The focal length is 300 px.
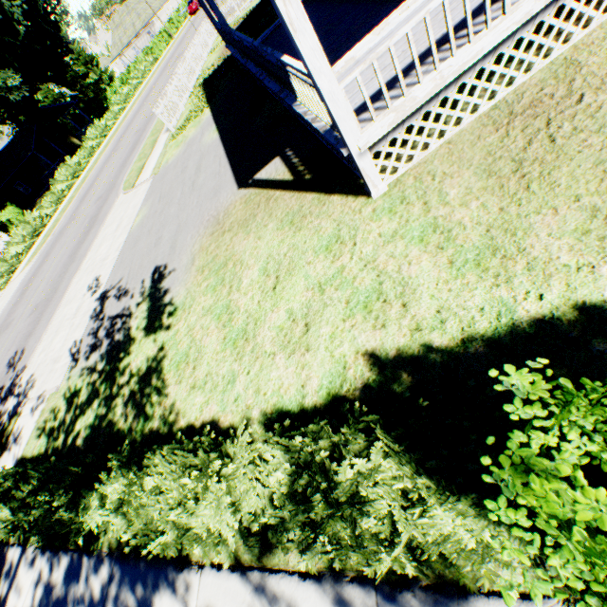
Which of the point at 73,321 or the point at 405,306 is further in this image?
the point at 73,321

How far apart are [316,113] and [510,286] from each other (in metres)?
4.64

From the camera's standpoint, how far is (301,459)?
3.03 metres

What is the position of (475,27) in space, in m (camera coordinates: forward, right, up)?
(4.56, 2.59, 4.15)

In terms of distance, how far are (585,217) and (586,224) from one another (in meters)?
0.09

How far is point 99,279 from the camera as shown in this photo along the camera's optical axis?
440 inches

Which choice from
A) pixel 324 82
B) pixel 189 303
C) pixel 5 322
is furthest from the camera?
pixel 5 322

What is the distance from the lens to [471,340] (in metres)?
3.37

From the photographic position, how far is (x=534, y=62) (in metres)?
4.66

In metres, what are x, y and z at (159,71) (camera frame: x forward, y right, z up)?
(36.31, -17.19, 27.75)

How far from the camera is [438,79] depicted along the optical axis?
4.29m

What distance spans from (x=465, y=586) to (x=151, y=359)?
6410 mm

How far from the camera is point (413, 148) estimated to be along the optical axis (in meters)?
5.43

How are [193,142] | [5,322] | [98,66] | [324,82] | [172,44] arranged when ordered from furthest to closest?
[98,66]
[172,44]
[5,322]
[193,142]
[324,82]

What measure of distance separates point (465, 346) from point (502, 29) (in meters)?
4.29

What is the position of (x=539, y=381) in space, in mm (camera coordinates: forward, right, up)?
(1551, 1204, -400)

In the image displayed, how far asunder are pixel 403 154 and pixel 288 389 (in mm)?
4568

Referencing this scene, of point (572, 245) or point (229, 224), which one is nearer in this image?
point (572, 245)

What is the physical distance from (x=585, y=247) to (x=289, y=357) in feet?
12.4

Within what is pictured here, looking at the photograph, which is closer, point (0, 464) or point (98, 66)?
point (0, 464)

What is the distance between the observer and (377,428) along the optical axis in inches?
108

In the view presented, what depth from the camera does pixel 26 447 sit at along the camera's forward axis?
7695mm

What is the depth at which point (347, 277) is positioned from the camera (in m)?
4.79
